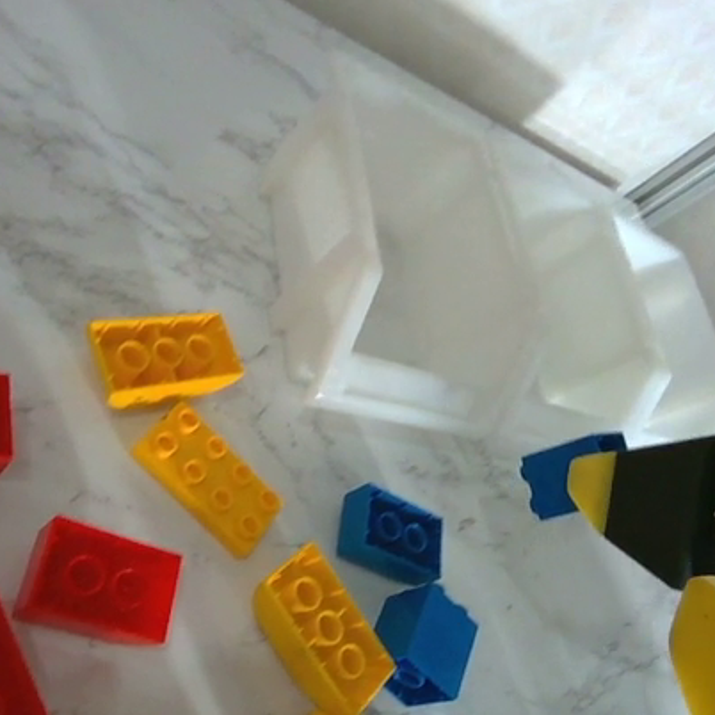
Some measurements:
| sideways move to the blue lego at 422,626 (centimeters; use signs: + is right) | +4 |
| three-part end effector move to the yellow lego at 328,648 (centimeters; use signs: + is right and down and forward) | [+0, +15, +12] |
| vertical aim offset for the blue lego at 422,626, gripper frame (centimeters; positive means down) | +16 |
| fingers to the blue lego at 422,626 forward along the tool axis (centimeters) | 14 |
